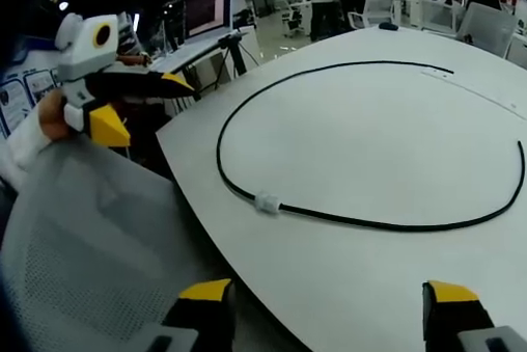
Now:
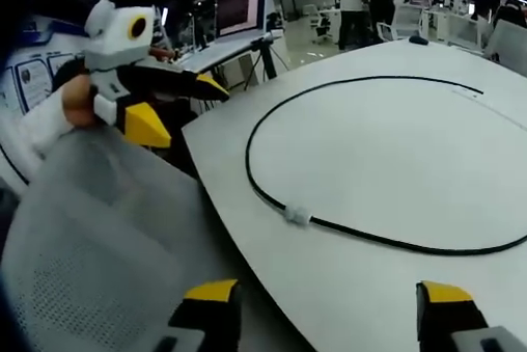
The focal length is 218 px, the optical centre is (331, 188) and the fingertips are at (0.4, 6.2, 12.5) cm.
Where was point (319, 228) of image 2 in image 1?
[289, 215]
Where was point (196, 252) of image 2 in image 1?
[174, 250]
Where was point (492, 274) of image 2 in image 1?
[472, 248]
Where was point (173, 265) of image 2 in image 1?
[154, 264]
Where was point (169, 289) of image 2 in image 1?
[152, 287]
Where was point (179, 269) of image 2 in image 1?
[160, 268]
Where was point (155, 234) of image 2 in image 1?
[133, 235]
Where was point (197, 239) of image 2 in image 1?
[175, 237]
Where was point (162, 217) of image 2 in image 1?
[139, 219]
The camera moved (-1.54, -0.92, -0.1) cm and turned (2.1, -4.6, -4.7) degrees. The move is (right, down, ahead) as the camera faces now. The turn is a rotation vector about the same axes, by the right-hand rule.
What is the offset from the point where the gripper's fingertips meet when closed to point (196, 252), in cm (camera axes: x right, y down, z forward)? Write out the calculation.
Same point in image 1: (174, 250)
Lens distortion: too large to triangulate
Estimated depth ≈ 21.5 cm
Right of the camera ≈ -16.0 cm
Down from the camera ≈ 7.7 cm
From the fingertips = (right, down, depth) − fingertips = (-16.0, 7.7, 21.5) − (0.4, 6.2, 12.5) = (-16.4, 1.5, 9.0) cm
Between the fingers? no
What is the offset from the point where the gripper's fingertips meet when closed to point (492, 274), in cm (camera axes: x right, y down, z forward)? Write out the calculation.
Same point in image 1: (472, 248)
Lens distortion: too large to triangulate
Estimated depth ≈ 17.9 cm
Right of the camera ≈ 17.8 cm
Down from the camera ≈ 9.6 cm
From the fingertips = (right, down, depth) − fingertips = (17.8, 9.6, 17.9) − (0.4, 6.2, 12.5) = (17.4, 3.4, 5.4) cm
Between the fingers? no
